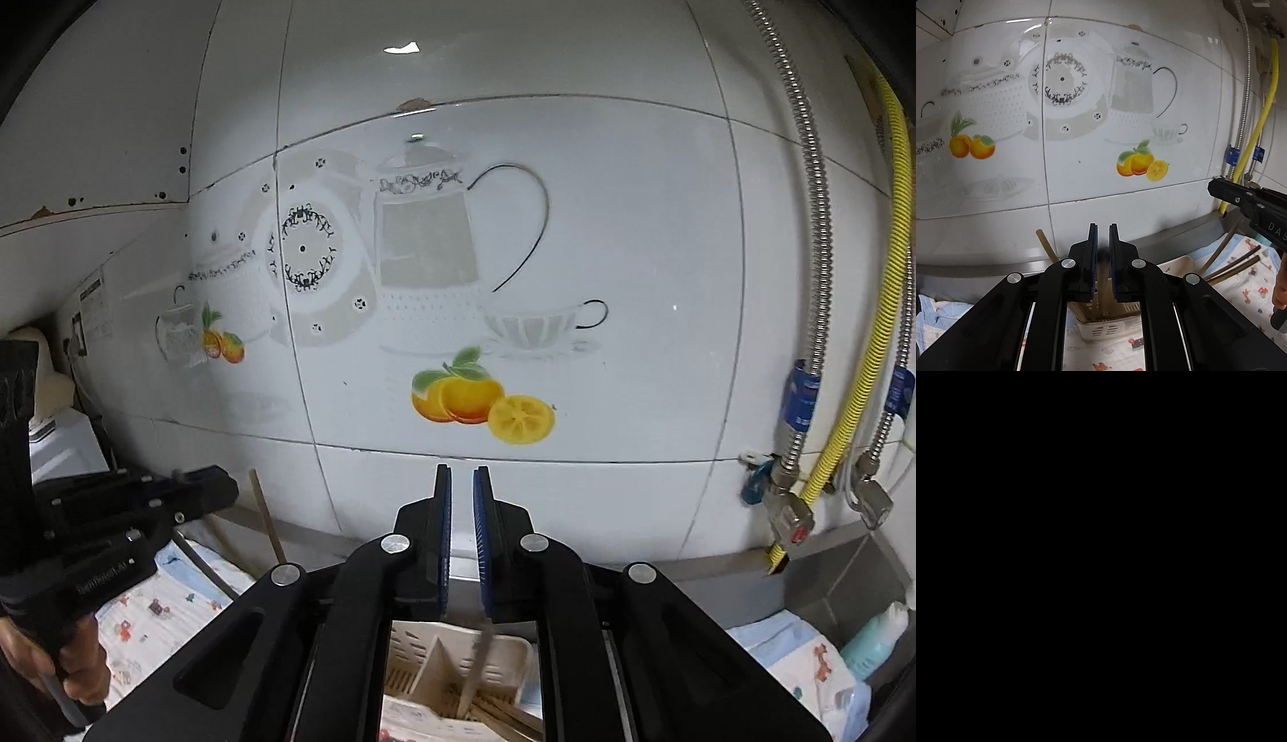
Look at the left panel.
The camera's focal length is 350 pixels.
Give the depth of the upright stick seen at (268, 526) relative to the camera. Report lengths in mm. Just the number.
231
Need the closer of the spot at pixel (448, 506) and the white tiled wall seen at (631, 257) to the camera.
spot at pixel (448, 506)
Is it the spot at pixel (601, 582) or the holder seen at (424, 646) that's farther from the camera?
holder seen at (424, 646)
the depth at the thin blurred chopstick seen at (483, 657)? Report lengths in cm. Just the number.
20.0
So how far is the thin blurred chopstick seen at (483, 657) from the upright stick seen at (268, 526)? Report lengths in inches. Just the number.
7.5
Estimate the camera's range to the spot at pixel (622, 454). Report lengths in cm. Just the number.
23.0
